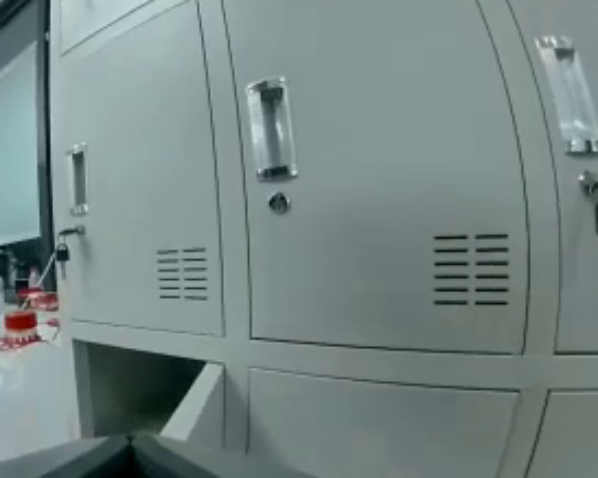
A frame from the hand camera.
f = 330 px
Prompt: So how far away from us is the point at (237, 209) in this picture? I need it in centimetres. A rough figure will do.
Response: 36 centimetres

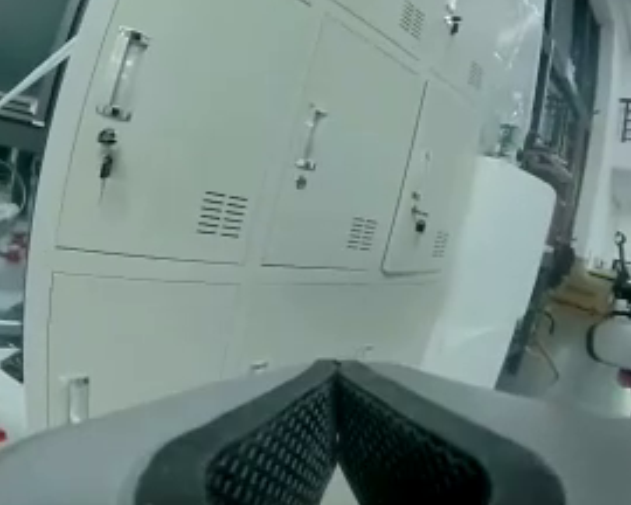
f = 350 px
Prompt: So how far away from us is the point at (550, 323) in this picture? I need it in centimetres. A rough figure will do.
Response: 289 centimetres

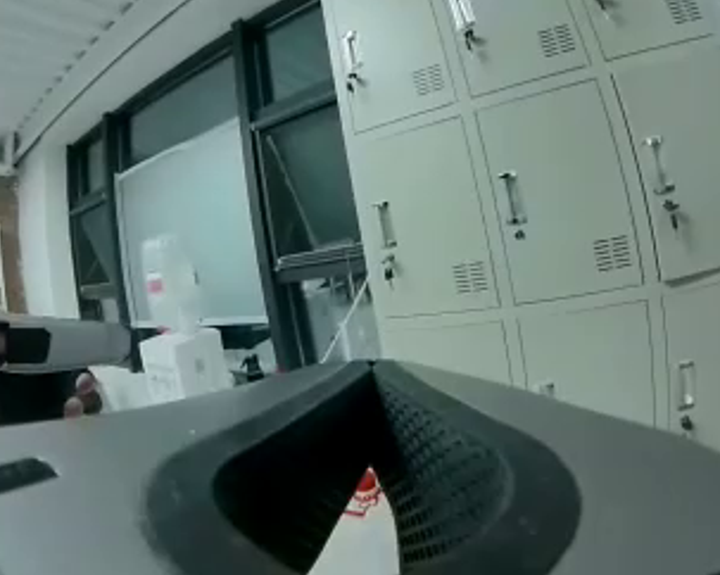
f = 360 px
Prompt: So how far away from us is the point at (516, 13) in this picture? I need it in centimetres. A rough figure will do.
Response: 57 centimetres

